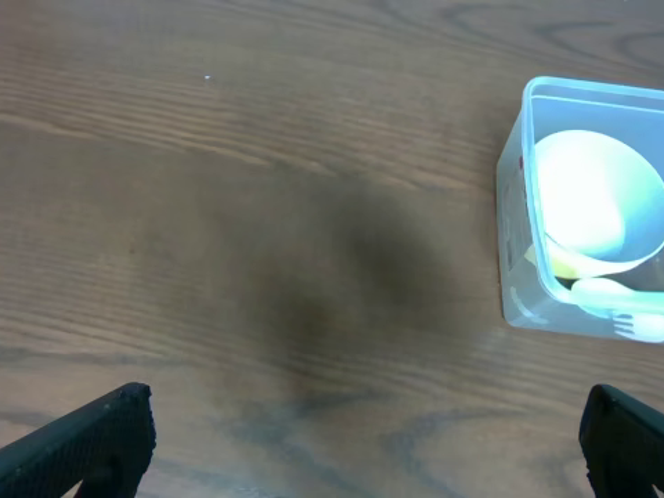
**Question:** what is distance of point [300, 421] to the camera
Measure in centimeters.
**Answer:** 31.8 centimeters

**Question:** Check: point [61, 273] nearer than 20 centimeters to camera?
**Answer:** No

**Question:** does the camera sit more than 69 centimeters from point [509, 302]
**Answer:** No

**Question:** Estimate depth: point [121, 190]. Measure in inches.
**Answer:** 15.6 inches

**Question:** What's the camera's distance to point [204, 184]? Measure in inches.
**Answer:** 15.7 inches

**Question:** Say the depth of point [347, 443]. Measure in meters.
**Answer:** 0.311 meters

